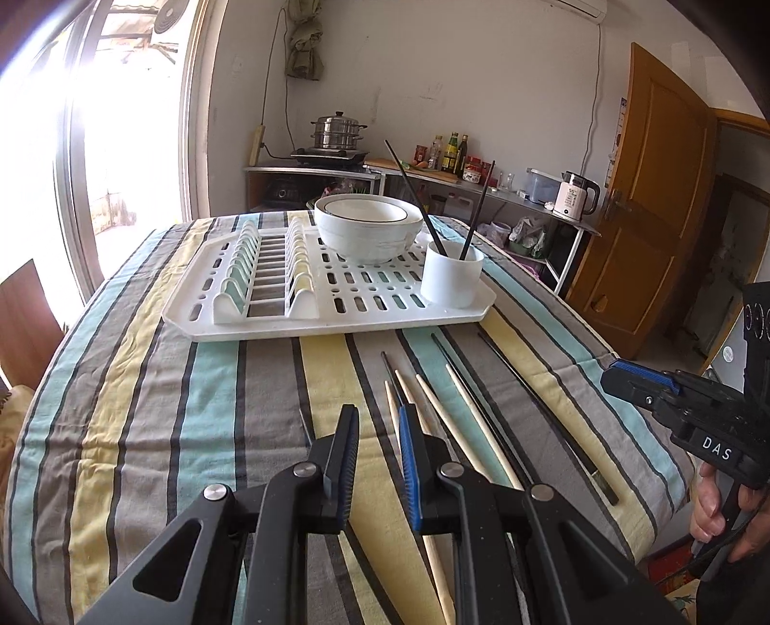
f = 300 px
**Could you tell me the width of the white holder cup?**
6.6 cm

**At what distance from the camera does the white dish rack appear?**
33.0 cm

